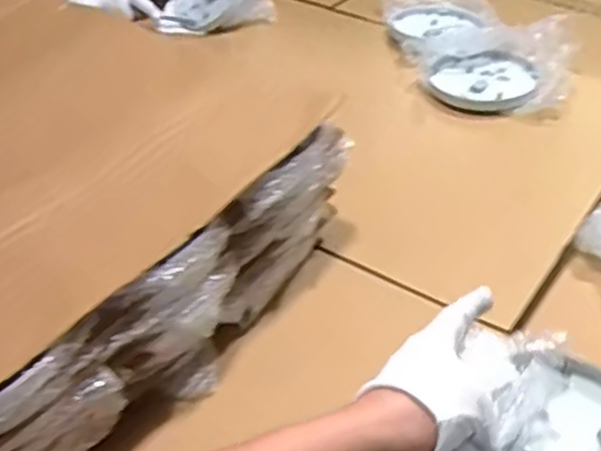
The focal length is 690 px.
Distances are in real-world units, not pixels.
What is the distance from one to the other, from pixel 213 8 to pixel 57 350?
0.73 m

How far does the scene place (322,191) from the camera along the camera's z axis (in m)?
0.62

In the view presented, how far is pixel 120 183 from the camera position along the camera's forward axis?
54.9 centimetres

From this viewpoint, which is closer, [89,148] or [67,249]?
[67,249]

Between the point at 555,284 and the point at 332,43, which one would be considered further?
the point at 332,43

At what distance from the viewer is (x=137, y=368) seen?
19.61 inches

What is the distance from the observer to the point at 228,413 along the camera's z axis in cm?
53.7

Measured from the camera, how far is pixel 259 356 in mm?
574

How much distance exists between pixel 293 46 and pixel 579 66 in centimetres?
38.2

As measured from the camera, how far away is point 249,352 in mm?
577

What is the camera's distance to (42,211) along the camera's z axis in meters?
0.52

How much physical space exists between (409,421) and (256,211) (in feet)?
0.72

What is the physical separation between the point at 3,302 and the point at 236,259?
17.0 cm

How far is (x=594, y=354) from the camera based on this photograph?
22.53 inches

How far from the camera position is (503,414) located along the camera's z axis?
425 mm

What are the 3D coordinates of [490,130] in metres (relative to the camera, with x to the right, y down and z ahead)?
(0.225, -0.113, 0.806)

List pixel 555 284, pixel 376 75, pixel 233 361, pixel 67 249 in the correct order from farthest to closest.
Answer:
pixel 376 75 → pixel 555 284 → pixel 233 361 → pixel 67 249

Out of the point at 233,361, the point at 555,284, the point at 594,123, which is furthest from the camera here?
the point at 594,123

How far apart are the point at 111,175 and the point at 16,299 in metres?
0.12

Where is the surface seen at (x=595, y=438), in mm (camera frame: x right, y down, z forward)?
(190, 137, 434)

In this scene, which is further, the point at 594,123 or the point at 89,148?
the point at 594,123

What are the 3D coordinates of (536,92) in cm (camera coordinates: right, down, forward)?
(28.4, -16.0, 81.8)

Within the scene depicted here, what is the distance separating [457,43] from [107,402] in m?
0.65
